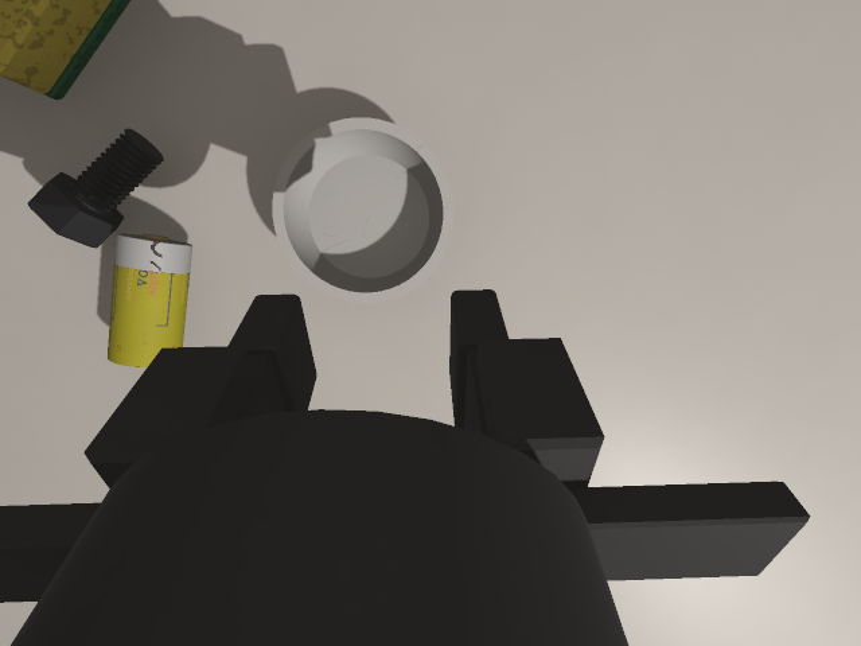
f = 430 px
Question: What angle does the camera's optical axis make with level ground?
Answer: 81 degrees

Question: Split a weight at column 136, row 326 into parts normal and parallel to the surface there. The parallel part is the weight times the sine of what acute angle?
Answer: 12 degrees

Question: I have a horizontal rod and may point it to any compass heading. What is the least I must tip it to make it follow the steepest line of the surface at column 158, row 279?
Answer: 37 degrees

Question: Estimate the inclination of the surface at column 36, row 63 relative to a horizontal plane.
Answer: 90 degrees

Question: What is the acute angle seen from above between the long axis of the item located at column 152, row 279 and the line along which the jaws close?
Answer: 78 degrees

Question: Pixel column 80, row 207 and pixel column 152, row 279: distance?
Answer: 3.6 cm

